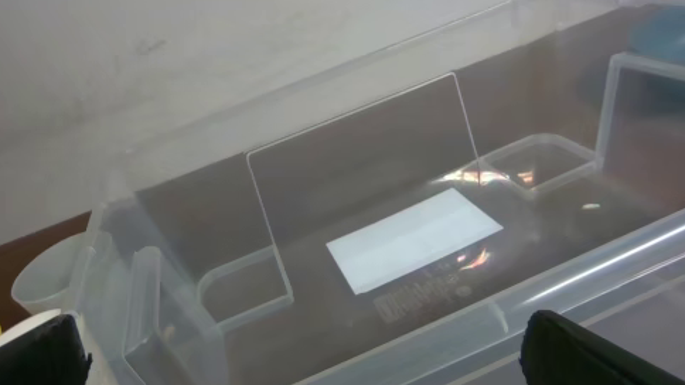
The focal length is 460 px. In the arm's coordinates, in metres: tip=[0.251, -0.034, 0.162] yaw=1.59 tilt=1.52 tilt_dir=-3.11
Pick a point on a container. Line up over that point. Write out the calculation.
Container: pixel (476, 174)
Going straight down, the gripper lands: below the image
Offset right in the image ≈ 0.111 m
Offset up in the image ≈ 0.301 m
Image right, in the arm's axes = (cos(yaw), sin(yaw)) = (cos(1.59), sin(1.59)) = (-0.019, 1.000)
Image up, in the arm's axes = (-sin(yaw), cos(yaw)) = (-1.000, -0.019)
Move = offset right · image right + offset up · image up = 0.111 · (-0.019, 1.000) + 0.301 · (-1.000, -0.019) = (-0.303, 0.105) m
Target = tip + move = (0.251, -0.034) + (-0.303, 0.105) = (-0.052, 0.071) m
Distance to move = √((-0.303)² + 0.105²) = 0.321 m
Already lined up (within 0.02 m)? 0.321 ≥ 0.02, so no
